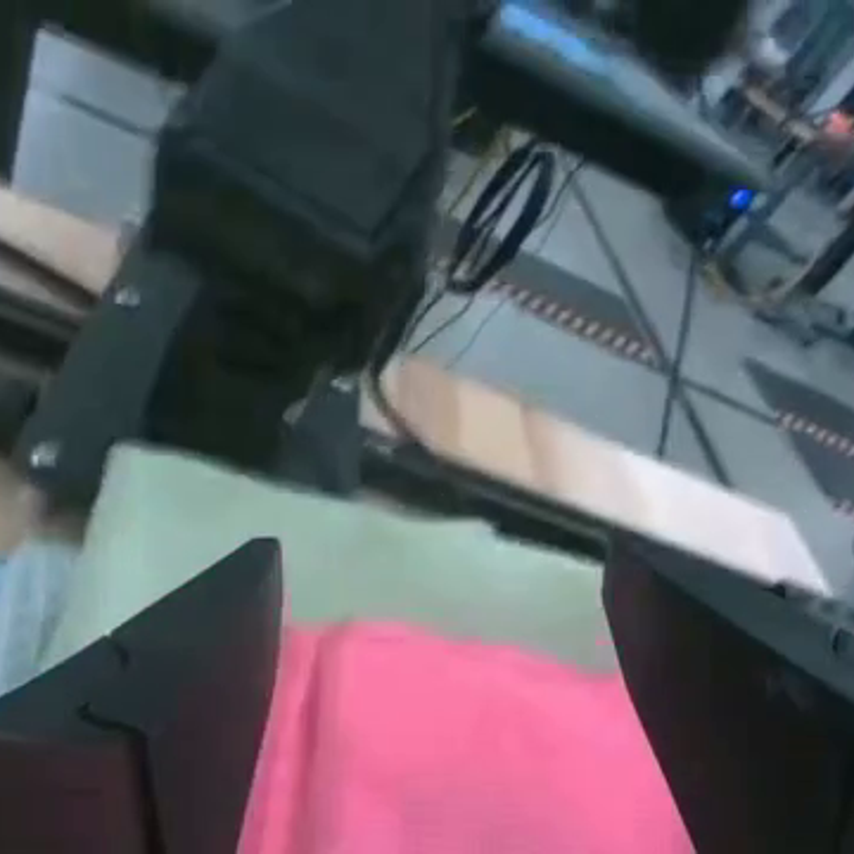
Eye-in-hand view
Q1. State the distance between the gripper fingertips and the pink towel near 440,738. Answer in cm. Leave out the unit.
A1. 8.6

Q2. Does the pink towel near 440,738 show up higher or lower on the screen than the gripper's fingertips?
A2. lower

